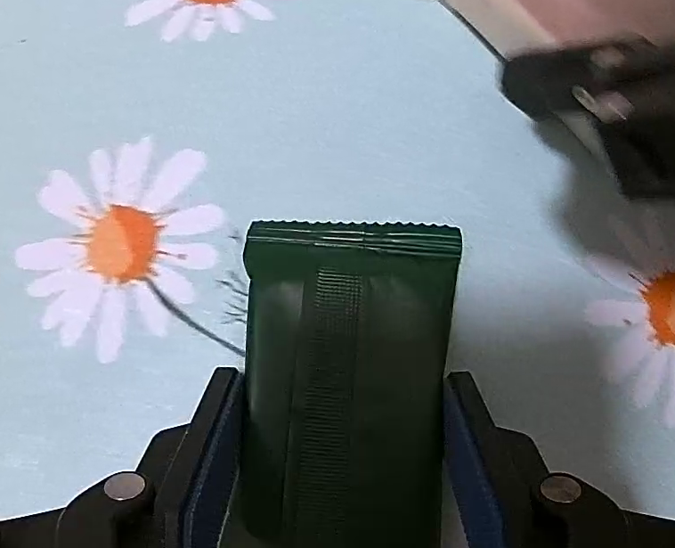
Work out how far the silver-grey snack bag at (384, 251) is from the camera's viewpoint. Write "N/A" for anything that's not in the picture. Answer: N/A
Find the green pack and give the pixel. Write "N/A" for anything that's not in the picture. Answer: (345, 404)
